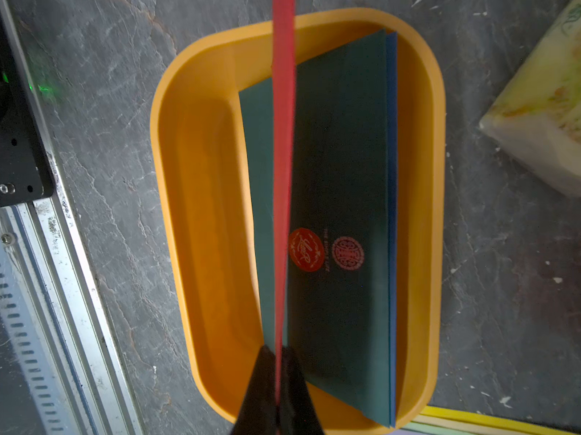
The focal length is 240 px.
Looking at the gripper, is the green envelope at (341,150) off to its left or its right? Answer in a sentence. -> Compared with the jaws, the green envelope at (341,150) is off to the right.
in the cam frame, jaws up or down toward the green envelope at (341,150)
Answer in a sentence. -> Going by the hand-eye camera, the hand must shift toward the green envelope at (341,150) up.
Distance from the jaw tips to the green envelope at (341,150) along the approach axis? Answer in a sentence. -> The forward distance from the fingertips along the gripper's pointing direction to the green envelope at (341,150) is 7.8 centimetres.
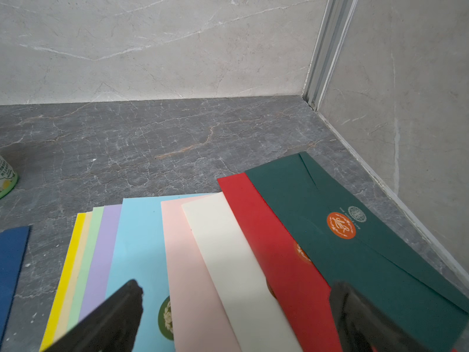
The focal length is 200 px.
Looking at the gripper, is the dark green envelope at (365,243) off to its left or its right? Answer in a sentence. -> Compared with the jaws, the dark green envelope at (365,243) is off to the right.
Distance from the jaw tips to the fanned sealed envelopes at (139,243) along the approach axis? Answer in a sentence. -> The forward distance from the fingertips along the gripper's pointing direction to the fanned sealed envelopes at (139,243) is 8.3 centimetres.
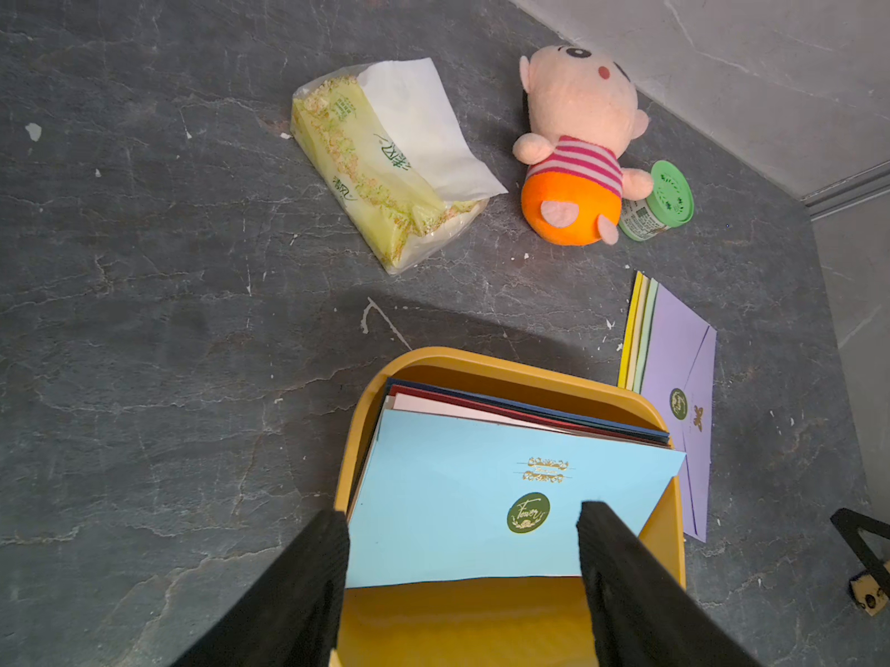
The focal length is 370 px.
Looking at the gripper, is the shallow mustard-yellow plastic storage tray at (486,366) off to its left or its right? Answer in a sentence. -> Compared with the jaws, the shallow mustard-yellow plastic storage tray at (486,366) is off to the right.
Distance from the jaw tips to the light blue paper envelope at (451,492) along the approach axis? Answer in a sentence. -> The forward distance from the fingertips along the gripper's pointing direction to the light blue paper envelope at (451,492) is 8.6 centimetres.
